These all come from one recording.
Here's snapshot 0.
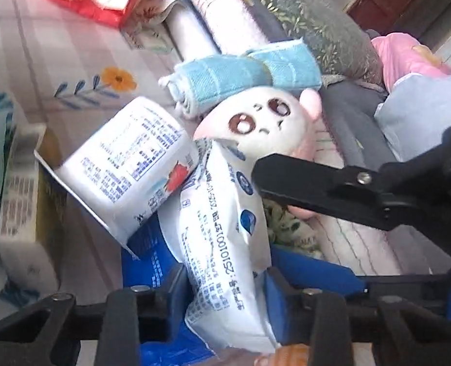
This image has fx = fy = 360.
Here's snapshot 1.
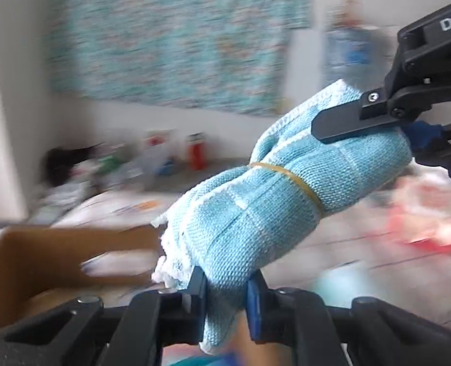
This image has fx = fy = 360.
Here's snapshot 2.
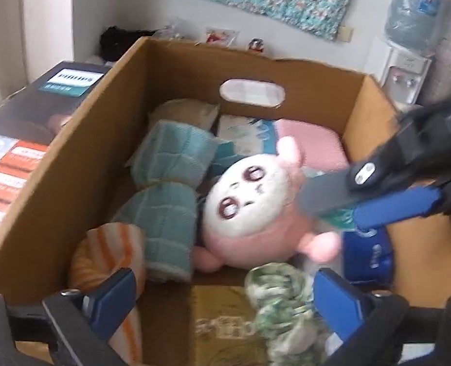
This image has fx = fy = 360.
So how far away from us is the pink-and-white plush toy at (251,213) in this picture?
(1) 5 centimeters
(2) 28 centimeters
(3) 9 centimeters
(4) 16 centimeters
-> (2) 28 centimeters
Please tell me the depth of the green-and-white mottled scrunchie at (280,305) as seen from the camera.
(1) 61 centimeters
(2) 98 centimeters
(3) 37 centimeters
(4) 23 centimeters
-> (4) 23 centimeters
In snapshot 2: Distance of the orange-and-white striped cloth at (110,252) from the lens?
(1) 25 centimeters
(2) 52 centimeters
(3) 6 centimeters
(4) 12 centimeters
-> (1) 25 centimeters
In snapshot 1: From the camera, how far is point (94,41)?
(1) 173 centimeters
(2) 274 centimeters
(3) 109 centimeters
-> (1) 173 centimeters
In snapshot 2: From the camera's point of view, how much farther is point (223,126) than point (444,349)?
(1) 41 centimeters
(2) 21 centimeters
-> (1) 41 centimeters
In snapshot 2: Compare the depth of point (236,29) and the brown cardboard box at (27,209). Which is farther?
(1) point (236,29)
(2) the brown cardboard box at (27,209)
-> (1) point (236,29)
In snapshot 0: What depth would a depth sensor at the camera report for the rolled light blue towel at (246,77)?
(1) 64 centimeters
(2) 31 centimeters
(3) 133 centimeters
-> (2) 31 centimeters
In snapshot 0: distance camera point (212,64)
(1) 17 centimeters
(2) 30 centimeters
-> (2) 30 centimeters
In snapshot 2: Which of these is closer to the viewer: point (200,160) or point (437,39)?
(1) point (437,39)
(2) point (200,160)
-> (2) point (200,160)
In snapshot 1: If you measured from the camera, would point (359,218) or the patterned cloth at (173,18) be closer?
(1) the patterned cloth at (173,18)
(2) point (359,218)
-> (2) point (359,218)
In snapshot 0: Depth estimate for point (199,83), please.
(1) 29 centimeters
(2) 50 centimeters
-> (1) 29 centimeters
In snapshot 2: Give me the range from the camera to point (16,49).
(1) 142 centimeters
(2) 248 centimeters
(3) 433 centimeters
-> (1) 142 centimeters
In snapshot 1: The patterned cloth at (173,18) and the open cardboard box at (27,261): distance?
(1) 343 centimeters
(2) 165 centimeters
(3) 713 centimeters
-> (2) 165 centimeters
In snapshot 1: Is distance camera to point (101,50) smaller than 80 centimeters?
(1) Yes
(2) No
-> (2) No
